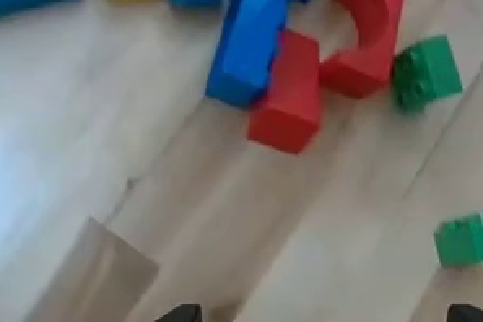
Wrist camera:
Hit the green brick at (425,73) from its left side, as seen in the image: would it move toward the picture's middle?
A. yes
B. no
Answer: B
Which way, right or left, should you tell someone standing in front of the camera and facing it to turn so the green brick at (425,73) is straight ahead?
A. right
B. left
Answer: B
